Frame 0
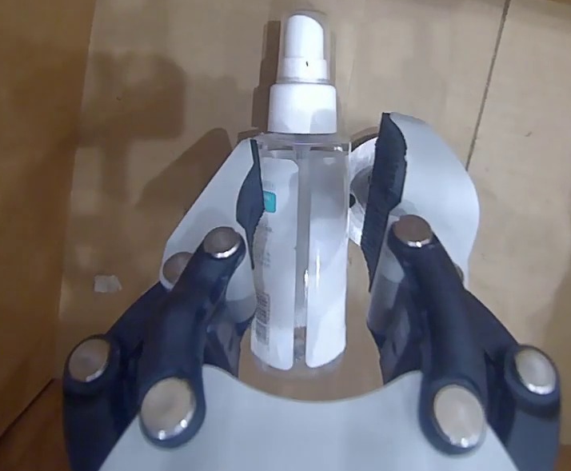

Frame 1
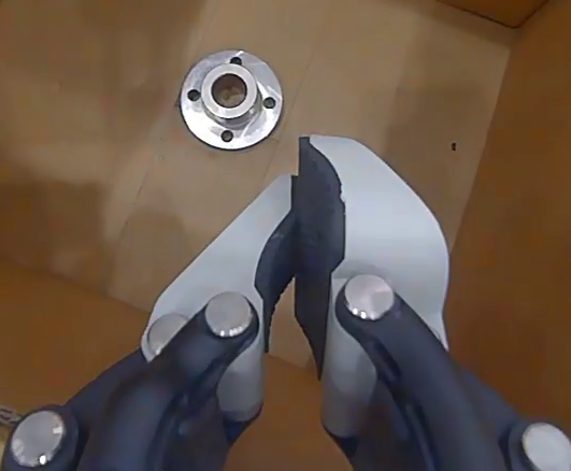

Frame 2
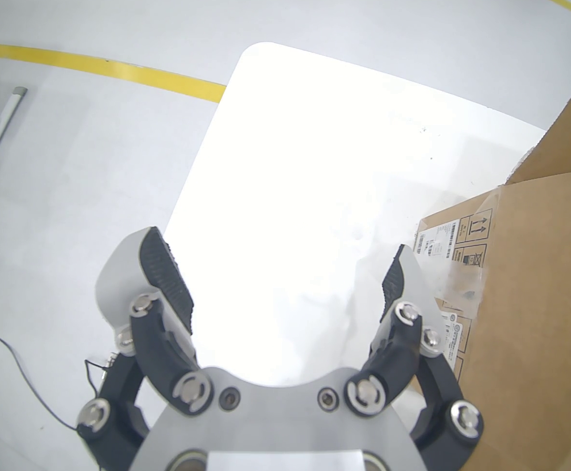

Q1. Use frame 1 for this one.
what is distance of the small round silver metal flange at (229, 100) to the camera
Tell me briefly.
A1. Maybe 11.2 inches.

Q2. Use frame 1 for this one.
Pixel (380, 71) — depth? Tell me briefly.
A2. Pixel (380, 71) sits about 11.3 inches away.

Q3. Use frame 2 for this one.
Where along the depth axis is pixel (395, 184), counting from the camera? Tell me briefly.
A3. The camera is 15.4 inches from pixel (395, 184).

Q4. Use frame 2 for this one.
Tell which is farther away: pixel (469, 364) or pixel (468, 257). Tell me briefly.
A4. The farther one is pixel (468, 257).

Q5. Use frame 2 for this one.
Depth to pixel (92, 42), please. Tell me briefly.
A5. Roughly 45.6 inches.

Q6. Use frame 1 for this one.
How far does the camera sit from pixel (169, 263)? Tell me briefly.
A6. 11.1 inches, roughly.

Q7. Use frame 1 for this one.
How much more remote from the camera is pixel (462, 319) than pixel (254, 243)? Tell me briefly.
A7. Just about 5.8 inches.

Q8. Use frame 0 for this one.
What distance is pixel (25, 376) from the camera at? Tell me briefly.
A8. That's 7.2 inches.

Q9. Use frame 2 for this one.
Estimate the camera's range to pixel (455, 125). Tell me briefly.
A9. Somewhere near 15.8 inches.

